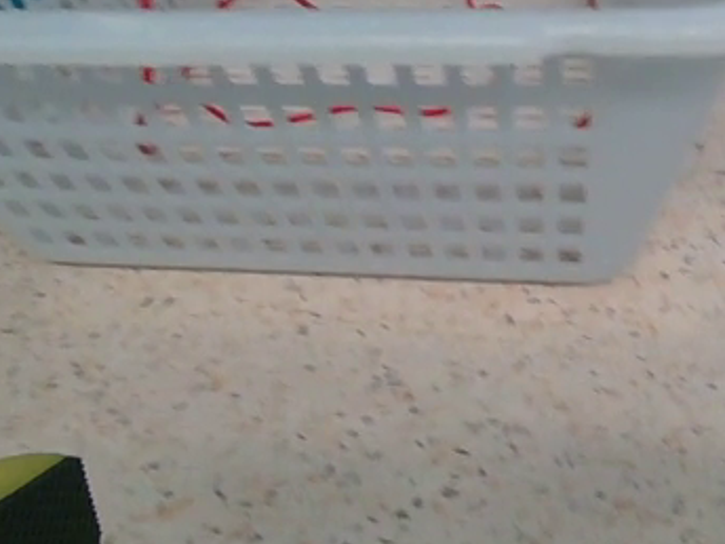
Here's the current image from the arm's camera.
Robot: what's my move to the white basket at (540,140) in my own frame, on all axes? 0 inches right, 0 inches up and 4 inches forward
